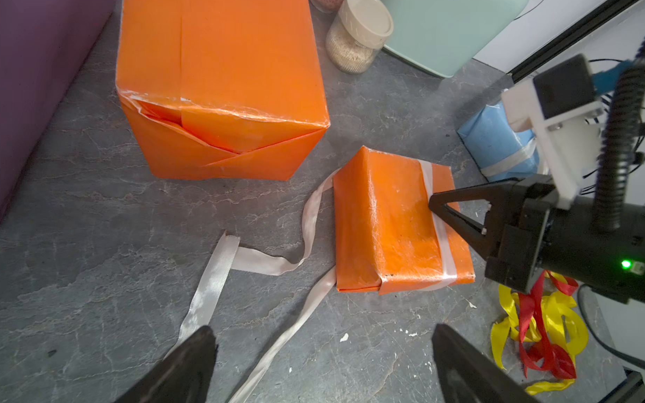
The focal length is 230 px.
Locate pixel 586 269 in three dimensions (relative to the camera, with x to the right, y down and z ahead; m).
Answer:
(0.175, 0.042, 0.154)

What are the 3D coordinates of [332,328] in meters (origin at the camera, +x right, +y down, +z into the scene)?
(0.011, 0.129, 0.255)

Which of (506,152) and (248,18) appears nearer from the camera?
(248,18)

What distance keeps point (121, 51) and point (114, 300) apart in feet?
0.566

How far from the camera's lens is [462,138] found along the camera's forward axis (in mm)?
462

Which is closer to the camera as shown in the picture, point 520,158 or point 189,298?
point 189,298

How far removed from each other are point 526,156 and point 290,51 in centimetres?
42.9

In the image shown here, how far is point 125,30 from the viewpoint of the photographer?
5.68 inches

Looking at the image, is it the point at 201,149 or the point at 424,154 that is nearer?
the point at 201,149

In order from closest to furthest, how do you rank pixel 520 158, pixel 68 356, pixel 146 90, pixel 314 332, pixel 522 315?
pixel 146 90 → pixel 68 356 → pixel 314 332 → pixel 522 315 → pixel 520 158

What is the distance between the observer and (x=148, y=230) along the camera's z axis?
211mm

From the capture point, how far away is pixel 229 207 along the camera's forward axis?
9.68 inches

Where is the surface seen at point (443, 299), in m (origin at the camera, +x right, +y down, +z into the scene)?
(0.171, 0.130, 0.331)

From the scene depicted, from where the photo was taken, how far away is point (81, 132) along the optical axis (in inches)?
8.30

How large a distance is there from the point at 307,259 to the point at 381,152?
13.8cm

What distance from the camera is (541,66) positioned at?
64.7 cm

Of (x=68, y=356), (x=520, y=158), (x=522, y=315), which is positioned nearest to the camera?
(x=68, y=356)

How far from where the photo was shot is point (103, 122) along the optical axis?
220 mm

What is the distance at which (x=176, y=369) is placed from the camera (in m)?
0.071

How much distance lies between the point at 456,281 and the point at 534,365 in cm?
24.9

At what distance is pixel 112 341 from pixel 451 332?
0.237m

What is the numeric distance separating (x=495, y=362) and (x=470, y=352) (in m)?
0.372

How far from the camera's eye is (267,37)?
0.190 m
